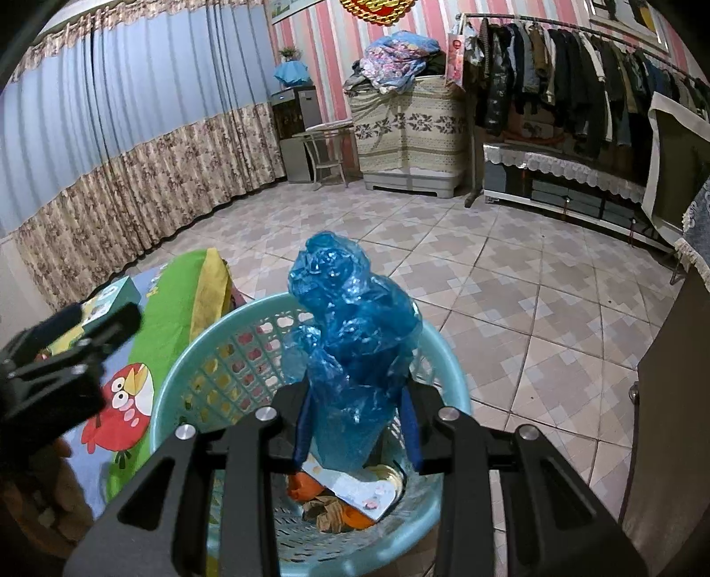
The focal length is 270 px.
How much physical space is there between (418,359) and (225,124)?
9.347 ft

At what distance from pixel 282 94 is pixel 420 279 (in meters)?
2.36

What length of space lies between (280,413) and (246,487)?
0.098ft

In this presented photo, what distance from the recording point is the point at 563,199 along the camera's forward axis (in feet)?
4.17

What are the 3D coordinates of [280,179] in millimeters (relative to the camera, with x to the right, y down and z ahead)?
(-858, -1275, 2874)

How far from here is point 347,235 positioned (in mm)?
1484

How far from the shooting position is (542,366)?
664mm

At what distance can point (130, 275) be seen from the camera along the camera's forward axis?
167.8 centimetres

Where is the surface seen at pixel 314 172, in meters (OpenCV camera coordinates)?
(-0.406, -1.168, 2.505)

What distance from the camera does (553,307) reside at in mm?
830

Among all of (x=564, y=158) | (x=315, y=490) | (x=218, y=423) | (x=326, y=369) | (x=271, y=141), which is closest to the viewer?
(x=326, y=369)

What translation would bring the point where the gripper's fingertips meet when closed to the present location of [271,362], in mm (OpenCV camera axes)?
(-97, 45, 164)

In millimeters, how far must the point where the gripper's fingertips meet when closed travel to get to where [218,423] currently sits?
204

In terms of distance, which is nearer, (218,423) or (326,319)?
(326,319)

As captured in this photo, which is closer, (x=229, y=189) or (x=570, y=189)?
(x=570, y=189)

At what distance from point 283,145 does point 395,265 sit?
84.66 inches

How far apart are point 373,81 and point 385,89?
0.387ft

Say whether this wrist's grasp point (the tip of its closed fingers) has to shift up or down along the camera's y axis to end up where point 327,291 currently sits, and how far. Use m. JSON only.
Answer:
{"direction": "up", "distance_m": 0.036}

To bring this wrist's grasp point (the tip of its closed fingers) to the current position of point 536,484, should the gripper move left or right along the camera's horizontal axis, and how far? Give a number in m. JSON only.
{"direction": "right", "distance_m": 0.042}

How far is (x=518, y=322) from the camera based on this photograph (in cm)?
81.8

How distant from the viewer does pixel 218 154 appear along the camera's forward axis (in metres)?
2.19

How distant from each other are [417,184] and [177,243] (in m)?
1.99

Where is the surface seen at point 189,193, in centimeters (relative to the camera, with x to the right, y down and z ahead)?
(-156.2, -92.0, 210.7)

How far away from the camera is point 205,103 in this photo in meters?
1.84

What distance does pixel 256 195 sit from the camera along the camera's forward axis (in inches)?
101.21

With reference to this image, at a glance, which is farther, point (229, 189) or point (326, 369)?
point (229, 189)

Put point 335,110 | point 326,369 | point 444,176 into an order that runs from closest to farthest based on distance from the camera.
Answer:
point 326,369, point 444,176, point 335,110
